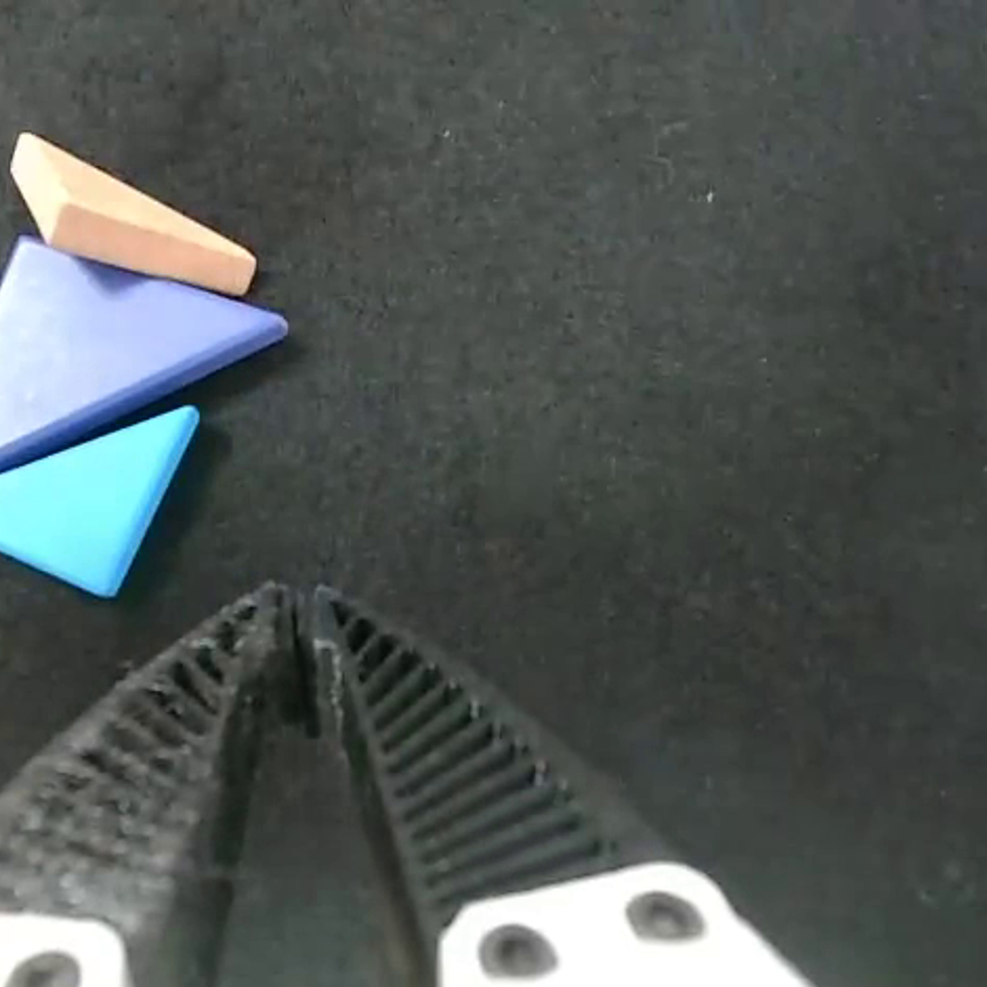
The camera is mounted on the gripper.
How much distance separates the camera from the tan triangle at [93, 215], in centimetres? Approx. 15 cm.
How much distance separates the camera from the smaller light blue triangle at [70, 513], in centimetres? Approx. 16 cm.
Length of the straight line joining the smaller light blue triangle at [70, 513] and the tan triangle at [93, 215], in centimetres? Approx. 5 cm.
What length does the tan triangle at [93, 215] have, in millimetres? Approx. 47 mm.
